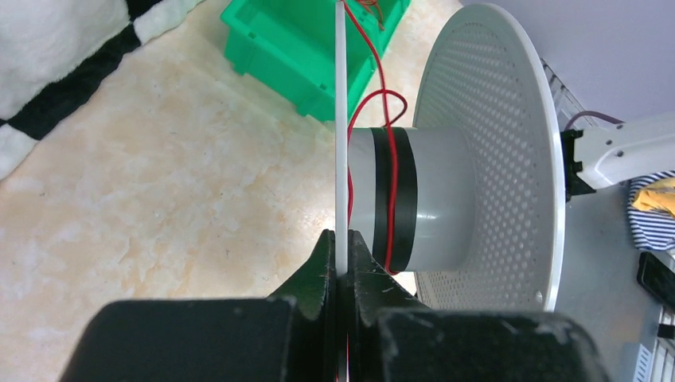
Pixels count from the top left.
Input: Give an estimate of the distance between the surface at (87, 277) and the surface at (125, 72).
[A] 7.2 cm
[B] 4.1 cm
[C] 21.6 cm
[D] 12.4 cm
Output: [C] 21.6 cm
Input: The surface at (396, 56) vs the surface at (125, 72), which is nearer the lens?
[A] the surface at (396, 56)
[B] the surface at (125, 72)
Output: [B] the surface at (125, 72)
Input: Is the distance from the camera to the surface at (366, 61) smaller than the distance from the camera to the surface at (87, 277)?
[A] Yes
[B] No
Output: [B] No
Input: Need to know if the surface at (184, 302) is further from the camera than the surface at (51, 233).
[A] No
[B] Yes
Output: [A] No
Input: So how far away from us is the surface at (638, 156) in this picture?
[A] 13.6 cm
[B] 36.9 cm
[C] 8.2 cm
[D] 22.4 cm
Output: [B] 36.9 cm
Input: Give an estimate of the distance between the surface at (638, 156) and the surface at (51, 233).
[A] 60.1 cm
[B] 114.1 cm
[C] 216.7 cm
[D] 31.6 cm
Output: [A] 60.1 cm
